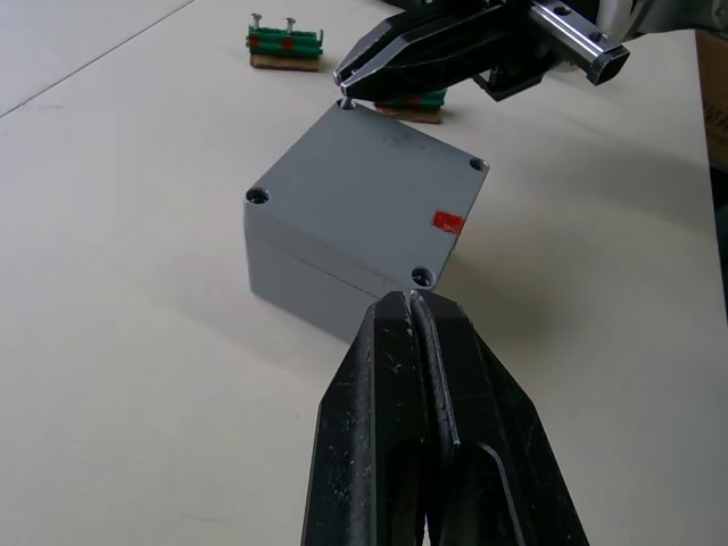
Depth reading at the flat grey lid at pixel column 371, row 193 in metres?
about 0.164 metres
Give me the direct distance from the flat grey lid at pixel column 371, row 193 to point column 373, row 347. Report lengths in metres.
about 0.102 metres
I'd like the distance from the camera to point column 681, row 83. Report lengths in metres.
about 0.390 metres
